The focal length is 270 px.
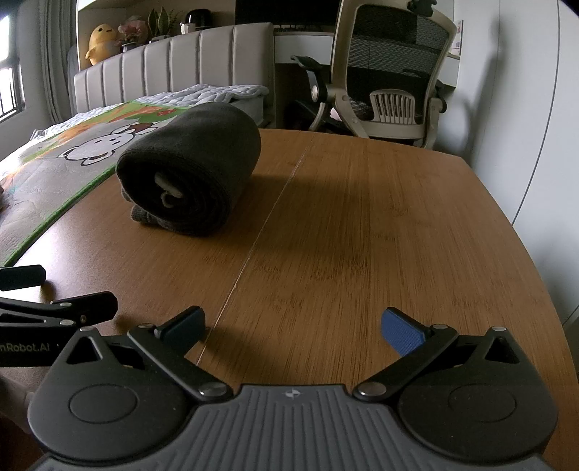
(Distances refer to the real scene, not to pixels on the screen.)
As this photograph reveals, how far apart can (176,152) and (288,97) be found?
1389 millimetres

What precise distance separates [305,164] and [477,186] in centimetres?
24.9

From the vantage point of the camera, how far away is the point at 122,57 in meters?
1.065

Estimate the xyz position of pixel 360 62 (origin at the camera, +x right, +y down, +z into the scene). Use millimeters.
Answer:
(224, -594, 703)

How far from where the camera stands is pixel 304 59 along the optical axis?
2.427 feet

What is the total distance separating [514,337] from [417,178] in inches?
9.24

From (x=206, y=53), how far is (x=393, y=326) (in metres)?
1.446

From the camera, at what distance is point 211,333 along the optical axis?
0.492 ft

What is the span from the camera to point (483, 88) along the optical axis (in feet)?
2.419

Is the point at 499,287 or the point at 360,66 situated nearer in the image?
the point at 499,287

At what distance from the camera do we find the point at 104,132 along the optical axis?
0.529 m

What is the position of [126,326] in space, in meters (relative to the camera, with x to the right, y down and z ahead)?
(-0.108, 0.052, 0.148)

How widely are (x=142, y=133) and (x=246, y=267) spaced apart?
479 mm

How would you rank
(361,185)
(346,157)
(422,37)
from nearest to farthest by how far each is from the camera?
(361,185) → (346,157) → (422,37)

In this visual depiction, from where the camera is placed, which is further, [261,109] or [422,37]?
[261,109]

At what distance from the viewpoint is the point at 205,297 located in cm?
17.0

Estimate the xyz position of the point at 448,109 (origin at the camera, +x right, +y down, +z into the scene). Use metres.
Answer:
(0.828, -0.721, 1.109)

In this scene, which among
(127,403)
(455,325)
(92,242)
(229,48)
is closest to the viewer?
(127,403)

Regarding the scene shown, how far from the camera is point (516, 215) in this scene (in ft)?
2.013

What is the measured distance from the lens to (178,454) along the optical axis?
0.035m

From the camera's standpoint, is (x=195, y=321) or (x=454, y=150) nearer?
(x=195, y=321)

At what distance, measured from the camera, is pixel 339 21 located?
570mm

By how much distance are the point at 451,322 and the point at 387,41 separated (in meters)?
0.892
